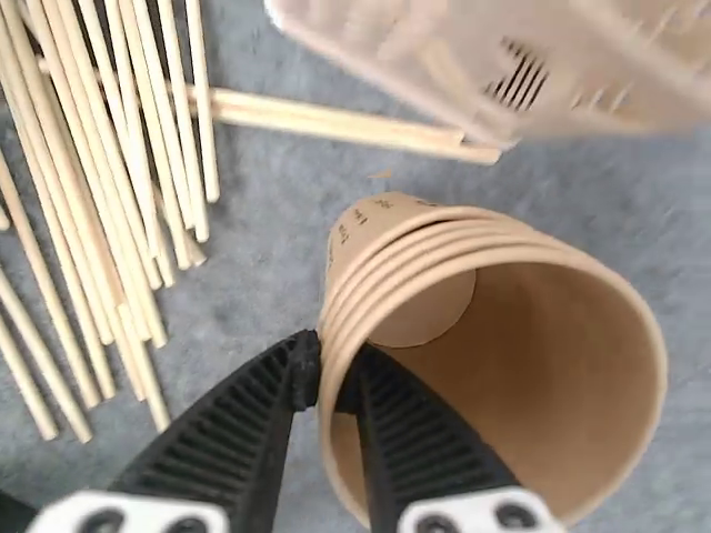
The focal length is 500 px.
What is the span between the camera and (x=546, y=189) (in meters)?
0.27

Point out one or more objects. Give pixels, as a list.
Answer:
- paper cups (489, 366)

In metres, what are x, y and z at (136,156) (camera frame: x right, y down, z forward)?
(-0.104, -0.050, 0.227)

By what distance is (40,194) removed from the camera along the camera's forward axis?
0.23m

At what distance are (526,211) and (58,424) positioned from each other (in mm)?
268

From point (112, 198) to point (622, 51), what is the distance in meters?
0.21

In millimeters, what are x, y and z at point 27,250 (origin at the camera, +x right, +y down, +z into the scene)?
(-158, -8, 234)

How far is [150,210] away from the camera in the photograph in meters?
0.23

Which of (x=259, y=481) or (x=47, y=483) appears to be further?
(x=47, y=483)

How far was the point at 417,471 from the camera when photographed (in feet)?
0.29

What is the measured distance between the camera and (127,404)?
0.26 metres

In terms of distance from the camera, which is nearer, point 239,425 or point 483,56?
point 239,425

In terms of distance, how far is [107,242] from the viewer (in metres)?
0.24

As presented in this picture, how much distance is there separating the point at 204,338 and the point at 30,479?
0.392 feet

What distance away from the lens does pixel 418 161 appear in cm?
25.5

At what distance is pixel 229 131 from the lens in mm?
240

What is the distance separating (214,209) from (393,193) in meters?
0.09
